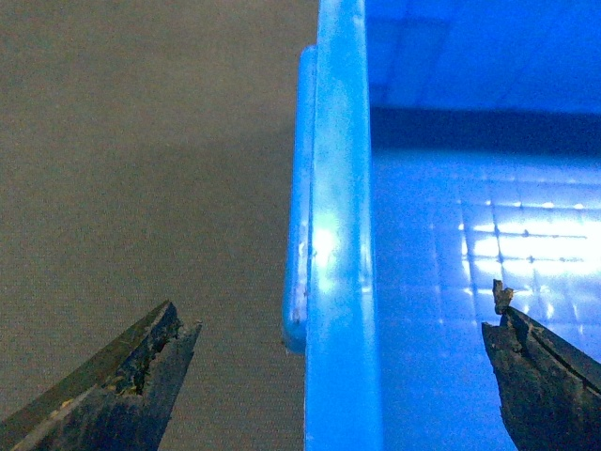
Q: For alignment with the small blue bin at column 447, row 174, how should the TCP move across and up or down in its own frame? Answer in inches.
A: right: 3.9 inches, down: 1.5 inches
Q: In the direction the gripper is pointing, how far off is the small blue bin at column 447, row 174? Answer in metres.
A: 0.198 metres
